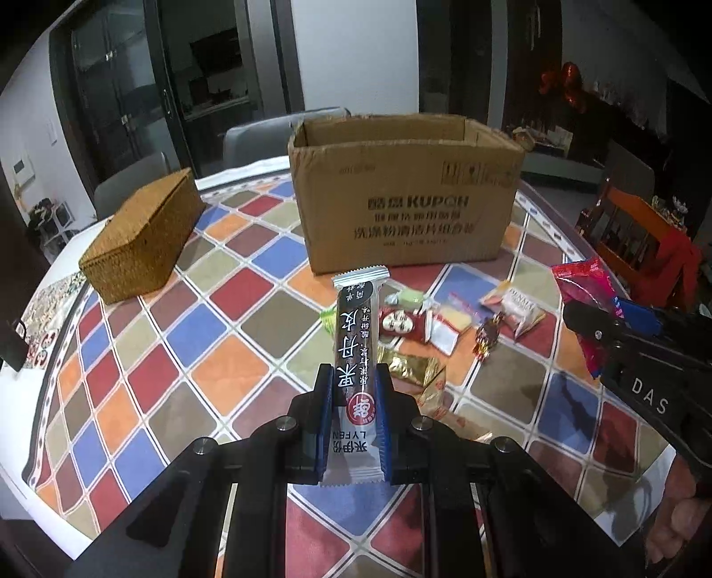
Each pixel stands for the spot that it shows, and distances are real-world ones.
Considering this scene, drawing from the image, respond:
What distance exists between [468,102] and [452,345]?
3.342m

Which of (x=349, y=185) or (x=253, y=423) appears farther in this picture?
(x=349, y=185)

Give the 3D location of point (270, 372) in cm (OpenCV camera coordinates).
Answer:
(-7.7, 6.6, 24.3)

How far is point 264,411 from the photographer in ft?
0.713

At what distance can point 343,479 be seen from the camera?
0.324 ft

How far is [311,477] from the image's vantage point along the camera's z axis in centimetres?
6.3

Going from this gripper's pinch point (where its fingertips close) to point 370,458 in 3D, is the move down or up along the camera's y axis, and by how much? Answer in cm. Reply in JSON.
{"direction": "down", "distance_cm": 2.9}

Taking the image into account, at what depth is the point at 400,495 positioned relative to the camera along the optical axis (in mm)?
165

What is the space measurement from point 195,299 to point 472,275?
0.348 metres

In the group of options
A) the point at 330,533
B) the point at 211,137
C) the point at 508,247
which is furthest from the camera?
the point at 211,137

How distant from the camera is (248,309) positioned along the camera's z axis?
29.5 cm

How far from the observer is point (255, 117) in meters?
1.296

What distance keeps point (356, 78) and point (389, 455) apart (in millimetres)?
1484

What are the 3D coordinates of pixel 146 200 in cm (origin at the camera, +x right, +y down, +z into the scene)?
(-36.3, -18.0, 35.6)

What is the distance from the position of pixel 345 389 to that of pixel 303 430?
0.036 m

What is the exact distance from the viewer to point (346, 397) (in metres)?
0.107

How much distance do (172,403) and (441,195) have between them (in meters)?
0.341

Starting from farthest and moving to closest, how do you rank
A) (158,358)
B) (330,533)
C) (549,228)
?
1. (549,228)
2. (158,358)
3. (330,533)

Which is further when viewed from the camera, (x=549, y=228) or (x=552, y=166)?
(x=552, y=166)

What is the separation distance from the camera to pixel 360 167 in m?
0.219

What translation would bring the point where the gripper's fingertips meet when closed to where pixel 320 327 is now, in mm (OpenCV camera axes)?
(-32, -10, 143)

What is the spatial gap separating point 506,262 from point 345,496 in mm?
324

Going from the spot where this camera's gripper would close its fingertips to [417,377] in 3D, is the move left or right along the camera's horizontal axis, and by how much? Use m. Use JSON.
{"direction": "right", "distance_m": 0.056}

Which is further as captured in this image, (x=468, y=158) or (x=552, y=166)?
(x=552, y=166)

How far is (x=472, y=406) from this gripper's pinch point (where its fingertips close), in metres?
0.139

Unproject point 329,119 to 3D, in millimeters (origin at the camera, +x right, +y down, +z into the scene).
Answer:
(-31, -239, 300)

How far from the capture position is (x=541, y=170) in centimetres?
178.5
